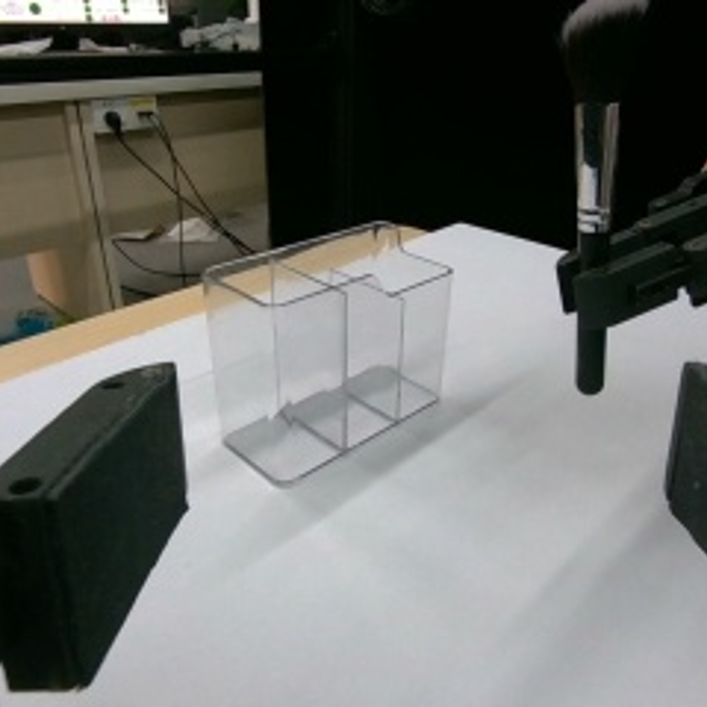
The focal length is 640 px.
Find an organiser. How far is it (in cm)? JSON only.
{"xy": [331, 304], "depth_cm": 29.9}
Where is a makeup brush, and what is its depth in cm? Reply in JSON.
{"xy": [605, 57], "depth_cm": 20.9}
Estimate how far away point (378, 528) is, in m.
0.304
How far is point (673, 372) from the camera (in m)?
0.442
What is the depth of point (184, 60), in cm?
155.3
